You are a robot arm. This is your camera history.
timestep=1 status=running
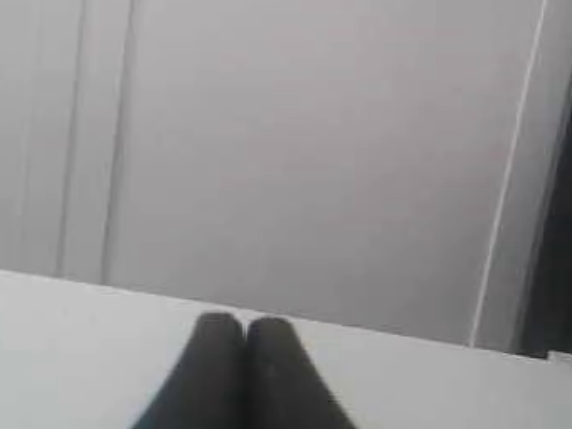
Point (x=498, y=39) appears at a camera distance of 1.043 m.
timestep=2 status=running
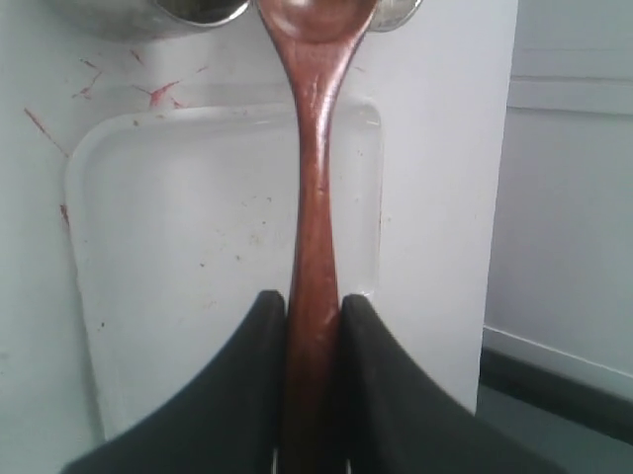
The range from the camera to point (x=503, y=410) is 1.119 m.
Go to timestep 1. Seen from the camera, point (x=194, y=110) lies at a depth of 1.065 m.
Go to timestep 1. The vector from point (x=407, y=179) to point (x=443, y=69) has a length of 0.148 m.
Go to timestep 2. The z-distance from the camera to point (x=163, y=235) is 0.268 m.
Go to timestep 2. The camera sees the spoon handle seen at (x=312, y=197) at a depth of 0.115 m.
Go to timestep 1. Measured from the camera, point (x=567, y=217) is 1.108 m away.
